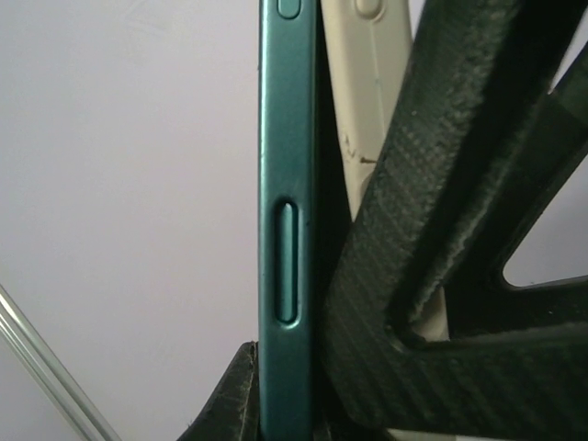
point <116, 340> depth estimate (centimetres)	56.5
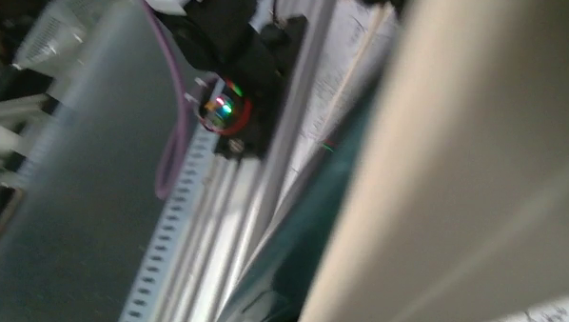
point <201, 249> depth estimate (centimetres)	41.3
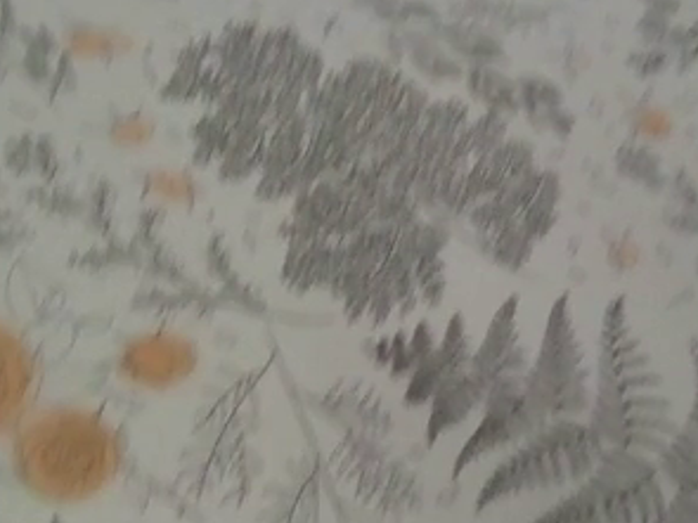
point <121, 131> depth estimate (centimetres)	37.4
